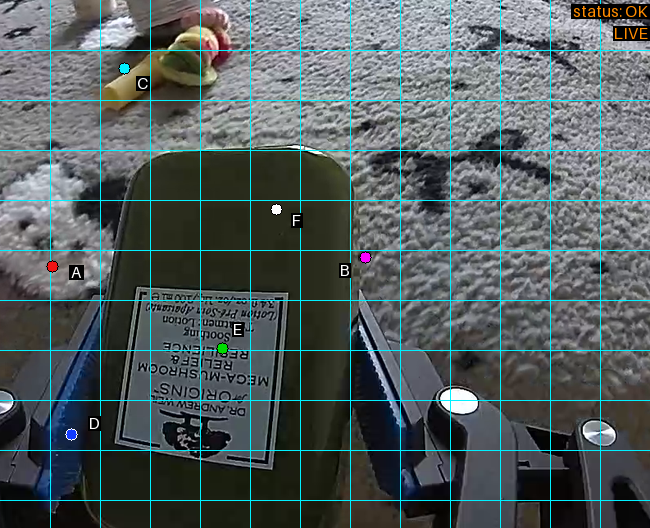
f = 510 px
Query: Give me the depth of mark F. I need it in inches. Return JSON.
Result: {"answer_in": 3.7}
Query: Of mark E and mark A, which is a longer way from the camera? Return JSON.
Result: {"answer": "mark A"}
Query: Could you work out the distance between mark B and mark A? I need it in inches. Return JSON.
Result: {"answer_in": 5.2}
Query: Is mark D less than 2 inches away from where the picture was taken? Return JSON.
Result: {"answer": false}
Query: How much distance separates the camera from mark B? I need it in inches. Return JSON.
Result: {"answer_in": 7.7}
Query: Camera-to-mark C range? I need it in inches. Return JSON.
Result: {"answer_in": 11.4}
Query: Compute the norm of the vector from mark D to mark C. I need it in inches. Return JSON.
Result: {"answer_in": 10.9}
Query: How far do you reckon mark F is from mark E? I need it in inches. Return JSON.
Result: {"answer_in": 1.1}
